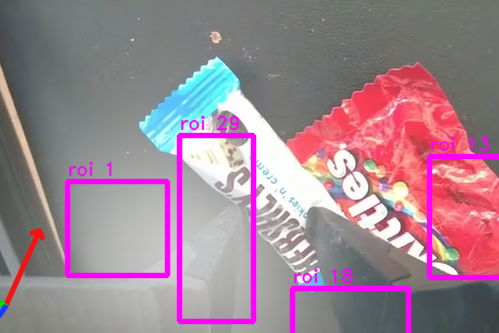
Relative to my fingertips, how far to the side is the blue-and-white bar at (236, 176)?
0.017 m to the left
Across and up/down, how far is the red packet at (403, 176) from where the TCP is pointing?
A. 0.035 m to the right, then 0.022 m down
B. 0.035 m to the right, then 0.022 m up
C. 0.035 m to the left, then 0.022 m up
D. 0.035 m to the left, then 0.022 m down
B
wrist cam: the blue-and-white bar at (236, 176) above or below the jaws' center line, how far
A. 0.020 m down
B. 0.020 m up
B
